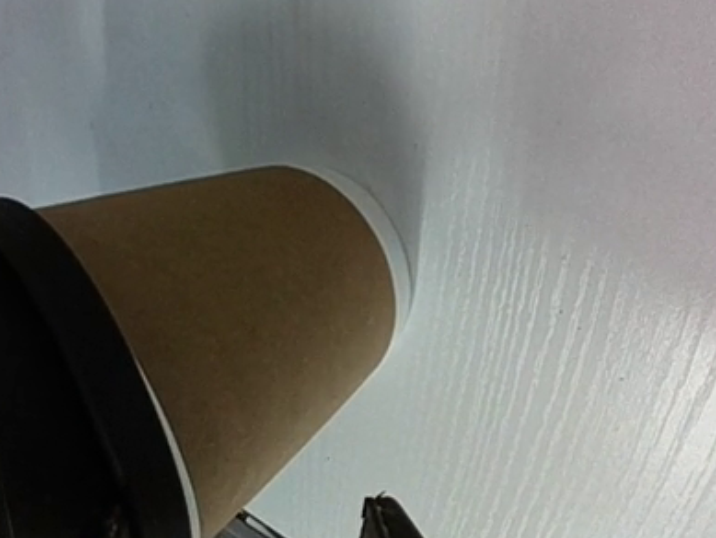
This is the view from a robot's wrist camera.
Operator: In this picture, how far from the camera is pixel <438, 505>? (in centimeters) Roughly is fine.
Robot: 19 centimeters
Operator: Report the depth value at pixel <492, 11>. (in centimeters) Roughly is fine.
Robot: 13 centimeters
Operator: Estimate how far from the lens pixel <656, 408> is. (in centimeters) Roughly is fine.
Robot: 14 centimeters
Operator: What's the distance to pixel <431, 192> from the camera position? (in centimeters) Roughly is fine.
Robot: 15 centimeters
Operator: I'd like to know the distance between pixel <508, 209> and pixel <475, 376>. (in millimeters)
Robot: 47 millimeters
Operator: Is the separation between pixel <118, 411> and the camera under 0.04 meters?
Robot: no
